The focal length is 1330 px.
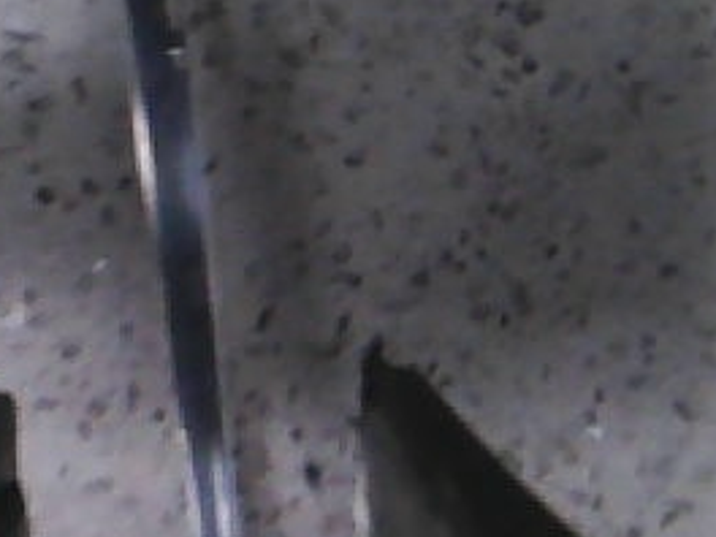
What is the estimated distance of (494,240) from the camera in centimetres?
16.7

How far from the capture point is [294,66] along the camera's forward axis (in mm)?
157

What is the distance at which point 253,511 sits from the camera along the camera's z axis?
0.171 metres

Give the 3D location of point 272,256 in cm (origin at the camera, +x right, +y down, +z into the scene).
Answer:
(-1.0, -0.1, 16.2)

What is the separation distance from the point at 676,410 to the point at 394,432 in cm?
8.3

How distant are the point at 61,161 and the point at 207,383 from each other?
33 mm

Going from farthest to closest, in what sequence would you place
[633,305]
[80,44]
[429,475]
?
[633,305] > [80,44] > [429,475]

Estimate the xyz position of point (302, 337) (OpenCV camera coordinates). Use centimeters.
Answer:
(-0.7, 0.8, 16.6)

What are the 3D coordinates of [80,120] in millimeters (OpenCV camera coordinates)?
(-32, -17, 154)

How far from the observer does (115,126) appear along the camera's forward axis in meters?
0.155

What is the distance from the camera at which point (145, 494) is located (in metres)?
0.167

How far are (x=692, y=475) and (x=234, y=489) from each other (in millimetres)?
58

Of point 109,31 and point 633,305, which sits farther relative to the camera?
point 633,305

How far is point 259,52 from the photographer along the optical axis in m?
0.156

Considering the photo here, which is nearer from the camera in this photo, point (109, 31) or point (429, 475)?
point (429, 475)

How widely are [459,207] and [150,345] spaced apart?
0.135ft

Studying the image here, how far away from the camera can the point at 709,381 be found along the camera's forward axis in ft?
0.583

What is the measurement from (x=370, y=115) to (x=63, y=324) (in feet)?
0.146

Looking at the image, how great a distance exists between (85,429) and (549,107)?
6.8 cm

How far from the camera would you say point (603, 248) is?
17.0cm

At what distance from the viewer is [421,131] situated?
0.532 feet

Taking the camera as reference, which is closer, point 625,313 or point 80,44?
point 80,44

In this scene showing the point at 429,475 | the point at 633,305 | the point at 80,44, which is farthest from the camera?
the point at 633,305
